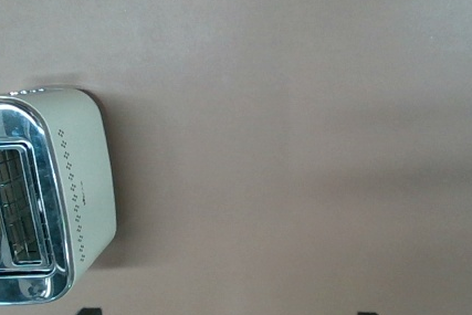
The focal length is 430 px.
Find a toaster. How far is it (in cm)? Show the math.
Location: (35, 147)
Edge pixels: (3, 94), (39, 302)
Apparent span = √((39 - 3)² + (302 - 94)²) = 211 px
True span ≈ 24.7 cm
Depth = focal length · true span / apparent span = 430 · 24.7 / 211 = 50.3 cm
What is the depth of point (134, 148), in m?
0.647
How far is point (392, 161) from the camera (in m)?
0.642
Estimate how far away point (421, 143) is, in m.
0.634
